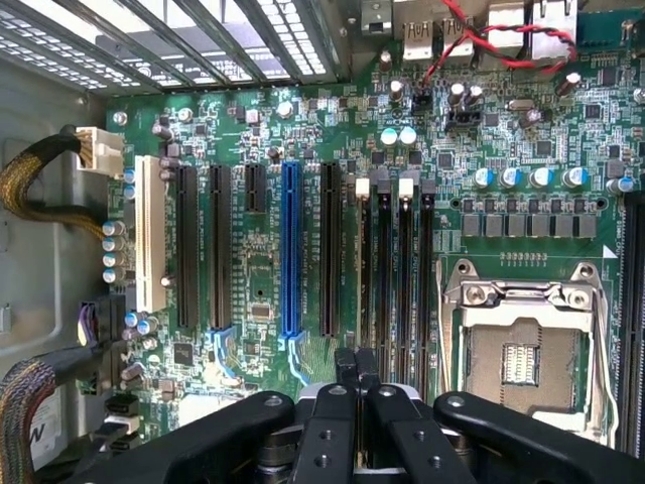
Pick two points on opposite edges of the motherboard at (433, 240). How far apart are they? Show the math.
Actual size ~ 27.0 cm
Endpoints: (108, 235), (624, 243)
Size in the image = sqrt((624 - 108)**2 + (243 - 235)**2) = 516 px
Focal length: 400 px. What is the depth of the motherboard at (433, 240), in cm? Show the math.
Distance from the camera = focal length * actual size / size in the image = 400 * 27.0 / 516 = 20.9 cm
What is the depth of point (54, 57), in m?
0.179
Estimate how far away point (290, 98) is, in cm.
21.2
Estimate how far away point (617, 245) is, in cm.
18.5
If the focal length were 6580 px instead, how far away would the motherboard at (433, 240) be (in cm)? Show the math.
Distance from the camera = focal length * actual size / size in the image = 6580 * 27.0 / 516 = 344.3 cm
